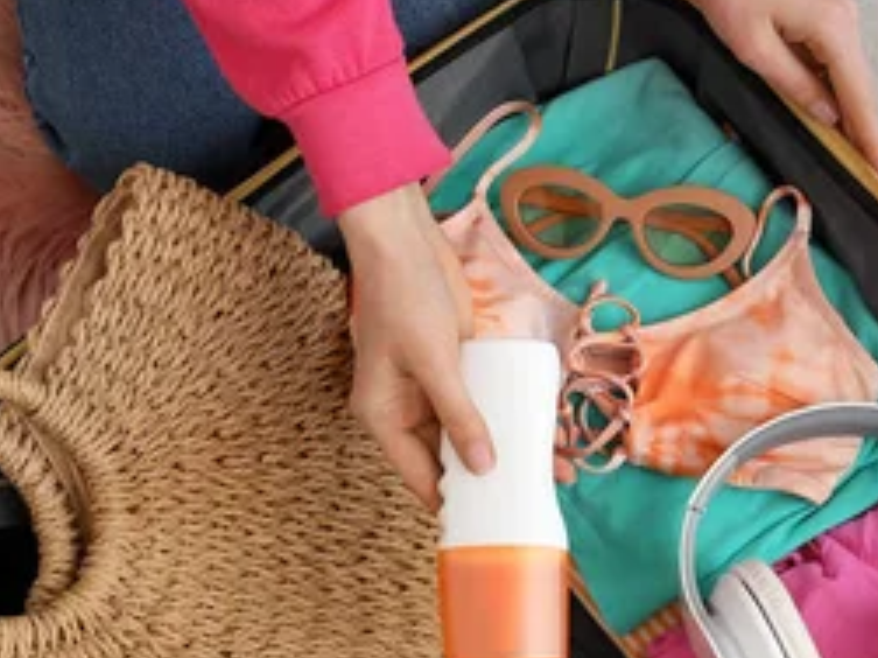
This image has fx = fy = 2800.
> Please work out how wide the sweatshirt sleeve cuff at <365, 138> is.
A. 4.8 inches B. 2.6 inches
B
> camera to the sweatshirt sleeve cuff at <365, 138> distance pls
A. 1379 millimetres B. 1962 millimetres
A
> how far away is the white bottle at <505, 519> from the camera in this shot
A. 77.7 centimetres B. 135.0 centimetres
B
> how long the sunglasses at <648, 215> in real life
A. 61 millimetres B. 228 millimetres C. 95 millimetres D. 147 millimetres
D
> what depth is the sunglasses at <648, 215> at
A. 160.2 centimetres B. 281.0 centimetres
A
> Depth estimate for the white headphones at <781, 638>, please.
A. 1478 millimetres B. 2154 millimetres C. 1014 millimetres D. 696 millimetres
A
